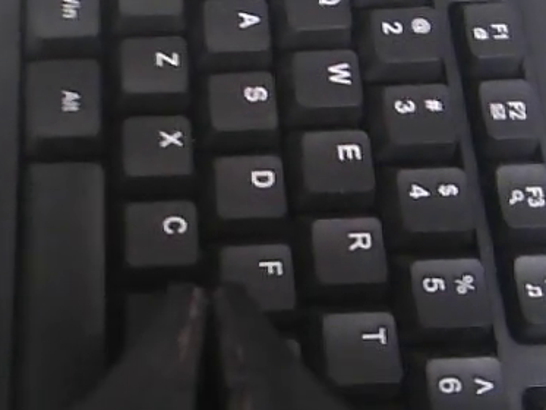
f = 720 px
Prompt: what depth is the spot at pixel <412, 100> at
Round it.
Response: 16 cm.

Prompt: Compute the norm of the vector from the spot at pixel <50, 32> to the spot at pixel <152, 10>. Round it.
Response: 2 cm.

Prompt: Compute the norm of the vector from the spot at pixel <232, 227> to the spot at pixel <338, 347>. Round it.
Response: 3 cm.

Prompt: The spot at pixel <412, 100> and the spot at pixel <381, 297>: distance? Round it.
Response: 4 cm.

